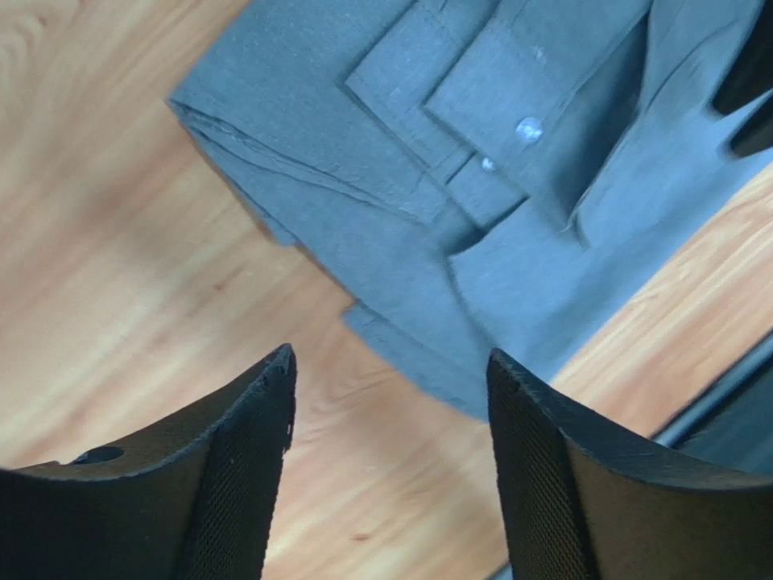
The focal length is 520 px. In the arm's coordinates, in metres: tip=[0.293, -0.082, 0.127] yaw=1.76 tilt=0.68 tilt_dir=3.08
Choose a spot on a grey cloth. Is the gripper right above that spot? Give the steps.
Grey cloth: pixel (354, 103)
Spot straight below the gripper: (345, 285)
Error right in the image: about 0.004 m
Error up in the image: about 0.085 m
Image right, in the arm's axes = (cos(yaw), sin(yaw)) = (cos(1.76), sin(1.76)) = (-0.188, 0.982)
Image up, in the arm's axes = (-sin(yaw), cos(yaw)) = (-0.982, -0.188)
Move = error right * image right + error up * image up = 0.004 * (-0.188, 0.982) + 0.085 * (-0.982, -0.188) = (-0.084, -0.012) m
Goal = tip + move = (0.293, -0.082) + (-0.084, -0.012) = (0.209, -0.094) m
Length of the move = sqrt((-0.084)^2 + (-0.012)^2) = 0.085 m
Lined up (within 0.02 m)? 0.085 >= 0.02, so no
